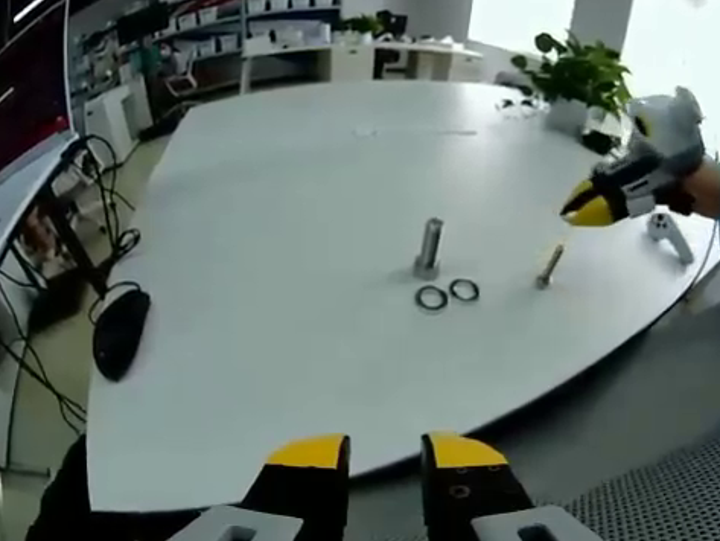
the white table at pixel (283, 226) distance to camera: 43cm
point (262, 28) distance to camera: 400cm
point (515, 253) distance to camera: 39cm
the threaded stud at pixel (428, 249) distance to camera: 34cm
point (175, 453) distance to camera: 21cm
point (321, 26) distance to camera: 266cm
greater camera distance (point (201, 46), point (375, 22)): point (201, 46)
